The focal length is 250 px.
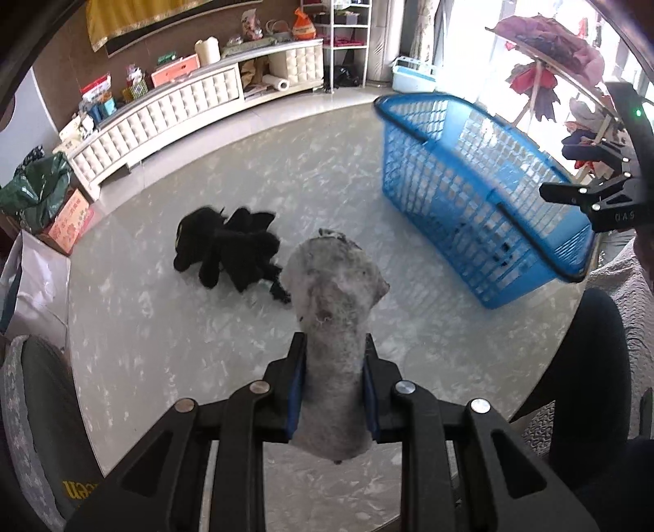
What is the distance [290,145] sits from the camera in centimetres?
38.1

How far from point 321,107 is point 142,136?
42.59 inches

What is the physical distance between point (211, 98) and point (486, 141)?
4.772ft

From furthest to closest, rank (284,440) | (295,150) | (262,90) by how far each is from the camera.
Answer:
(262,90)
(295,150)
(284,440)

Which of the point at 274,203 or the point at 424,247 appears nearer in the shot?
the point at 424,247

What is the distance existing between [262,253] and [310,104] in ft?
4.90

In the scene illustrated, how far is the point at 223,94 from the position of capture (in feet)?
3.54

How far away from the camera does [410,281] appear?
0.854ft

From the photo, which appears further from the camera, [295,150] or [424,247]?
[295,150]

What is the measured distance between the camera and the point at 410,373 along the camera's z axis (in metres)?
0.21

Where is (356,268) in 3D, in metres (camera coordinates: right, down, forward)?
(0.011, -0.002, 0.107)

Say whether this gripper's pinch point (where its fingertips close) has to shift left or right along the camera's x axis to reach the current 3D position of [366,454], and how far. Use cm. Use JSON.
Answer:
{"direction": "right", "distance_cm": 3.2}

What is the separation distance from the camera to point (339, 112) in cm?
44.3

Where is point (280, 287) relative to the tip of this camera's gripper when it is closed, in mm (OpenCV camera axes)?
(-49, -22, 111)

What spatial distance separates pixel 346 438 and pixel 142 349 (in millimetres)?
256

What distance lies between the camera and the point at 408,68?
136.3 cm

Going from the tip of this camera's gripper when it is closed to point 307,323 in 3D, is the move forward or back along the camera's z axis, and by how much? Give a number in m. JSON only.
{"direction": "back", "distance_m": 0.028}

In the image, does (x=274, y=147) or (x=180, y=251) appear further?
(x=274, y=147)

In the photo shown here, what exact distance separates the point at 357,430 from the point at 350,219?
9.83 inches

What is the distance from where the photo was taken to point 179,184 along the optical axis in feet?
1.12

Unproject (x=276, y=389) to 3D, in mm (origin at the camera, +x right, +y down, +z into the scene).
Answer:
(-18, 38, 76)

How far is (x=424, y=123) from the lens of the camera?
0.28 meters

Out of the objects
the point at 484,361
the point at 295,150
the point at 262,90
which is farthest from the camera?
the point at 262,90

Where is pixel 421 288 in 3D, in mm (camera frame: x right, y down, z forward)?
(97, 15, 257)

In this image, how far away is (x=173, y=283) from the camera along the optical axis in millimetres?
256

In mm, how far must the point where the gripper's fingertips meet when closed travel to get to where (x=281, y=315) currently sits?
122

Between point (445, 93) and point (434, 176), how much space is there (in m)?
0.17
